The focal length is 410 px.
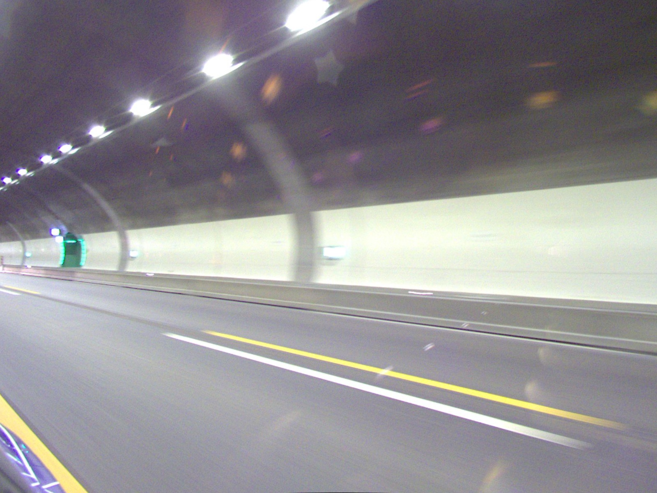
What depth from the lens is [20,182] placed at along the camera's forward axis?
35193mm

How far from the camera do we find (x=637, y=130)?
933 centimetres

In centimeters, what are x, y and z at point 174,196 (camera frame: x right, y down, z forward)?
(-889, -283, 2407)

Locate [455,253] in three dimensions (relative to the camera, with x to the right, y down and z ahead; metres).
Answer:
(4.16, 0.21, 13.18)

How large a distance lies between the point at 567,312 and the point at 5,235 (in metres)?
68.3

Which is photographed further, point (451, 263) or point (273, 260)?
point (273, 260)

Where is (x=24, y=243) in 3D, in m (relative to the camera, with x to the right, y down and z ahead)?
(-37.27, -0.43, 51.57)

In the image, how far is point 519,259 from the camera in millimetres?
11788

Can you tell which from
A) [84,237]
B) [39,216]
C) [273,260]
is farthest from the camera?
[39,216]

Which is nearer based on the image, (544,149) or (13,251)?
(544,149)

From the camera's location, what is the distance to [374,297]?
8662 millimetres

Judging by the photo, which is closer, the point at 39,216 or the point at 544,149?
the point at 544,149

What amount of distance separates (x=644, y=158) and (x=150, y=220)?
26660 millimetres

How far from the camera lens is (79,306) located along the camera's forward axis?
425 inches

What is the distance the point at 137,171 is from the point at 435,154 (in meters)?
18.5

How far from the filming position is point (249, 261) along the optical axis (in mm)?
20815

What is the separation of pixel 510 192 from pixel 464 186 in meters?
1.40

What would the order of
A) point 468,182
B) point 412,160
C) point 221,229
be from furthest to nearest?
point 221,229
point 412,160
point 468,182

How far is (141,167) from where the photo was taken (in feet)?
77.3

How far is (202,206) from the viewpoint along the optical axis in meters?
22.9

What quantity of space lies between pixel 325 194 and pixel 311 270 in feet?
10.7

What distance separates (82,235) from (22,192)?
670 centimetres

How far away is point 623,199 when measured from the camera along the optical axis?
10.1m
